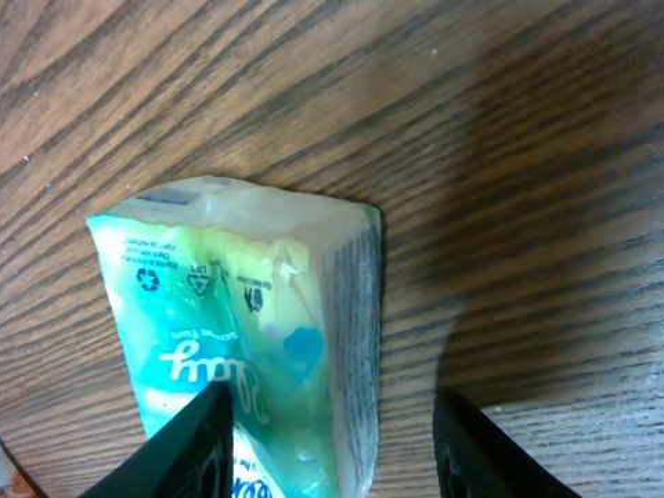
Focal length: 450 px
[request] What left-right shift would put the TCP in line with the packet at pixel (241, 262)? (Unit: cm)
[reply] left: 1.7 cm
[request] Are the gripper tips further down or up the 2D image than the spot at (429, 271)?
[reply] down
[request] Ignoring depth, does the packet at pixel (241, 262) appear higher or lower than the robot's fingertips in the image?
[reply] higher
